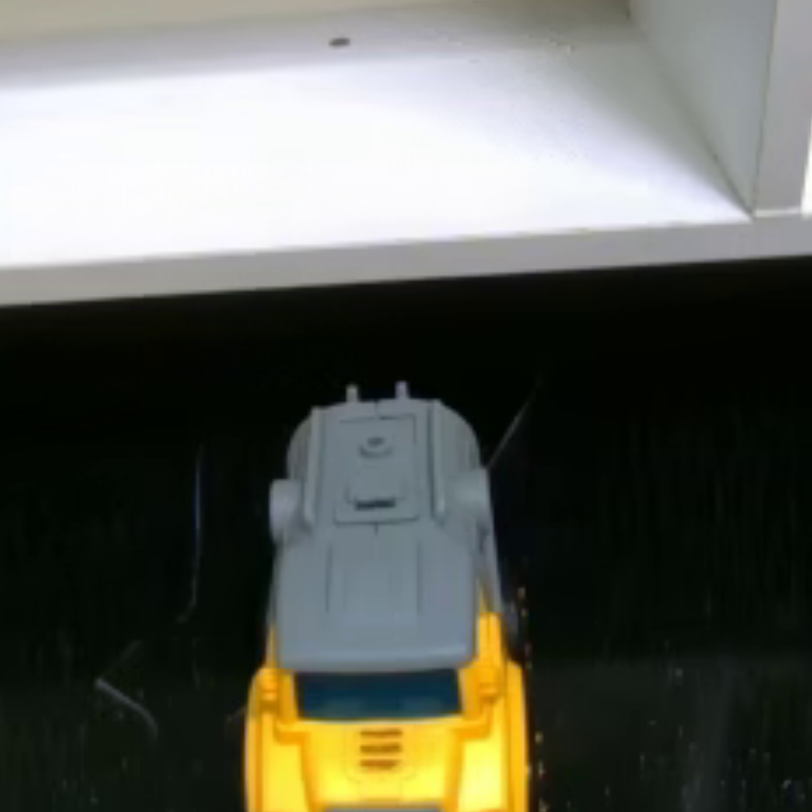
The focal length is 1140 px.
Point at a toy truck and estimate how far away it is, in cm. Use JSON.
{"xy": [386, 736], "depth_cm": 22.1}
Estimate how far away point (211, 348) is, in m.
0.439
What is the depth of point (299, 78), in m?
0.397
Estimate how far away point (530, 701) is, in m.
0.285
